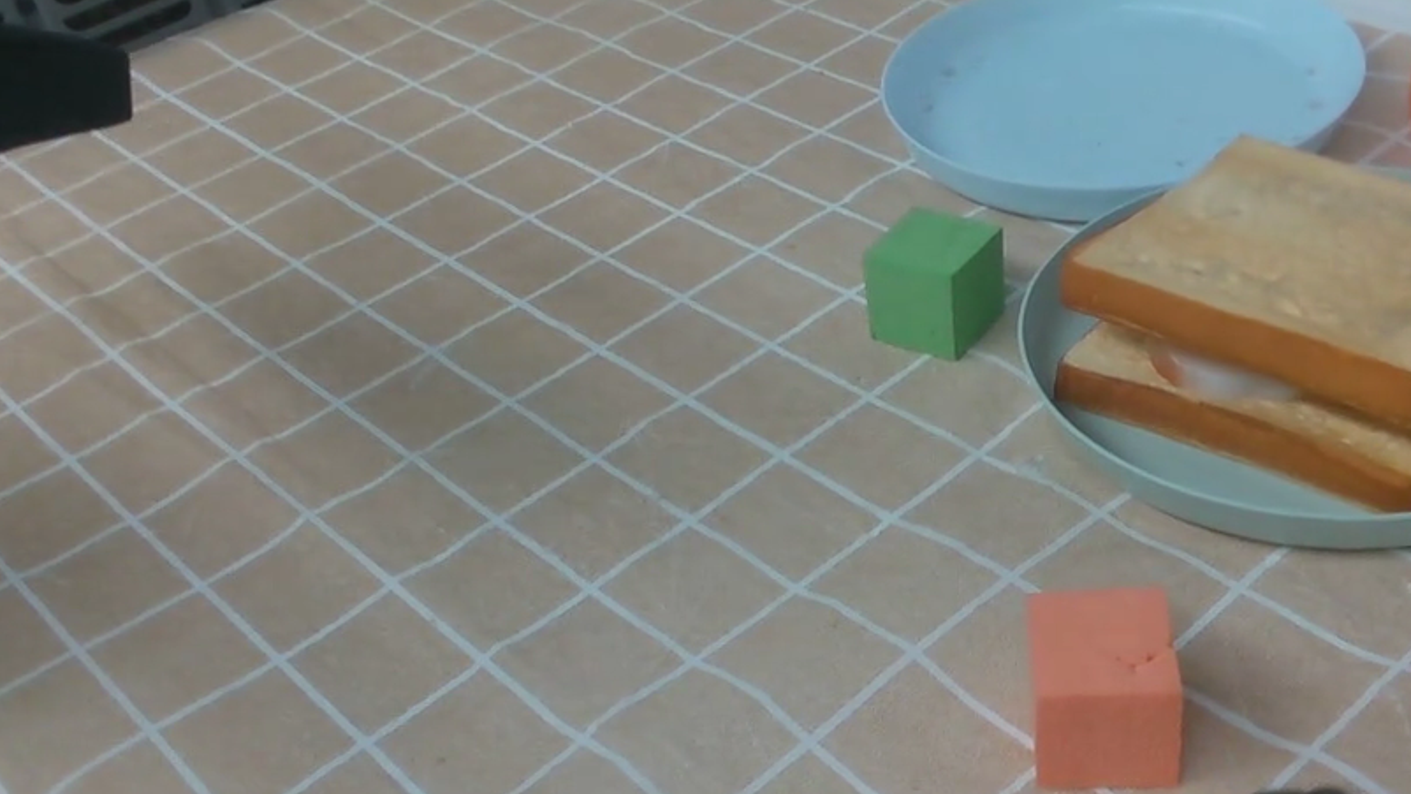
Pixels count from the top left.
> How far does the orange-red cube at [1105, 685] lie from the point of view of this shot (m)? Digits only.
0.38
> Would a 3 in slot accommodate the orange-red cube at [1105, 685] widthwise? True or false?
true
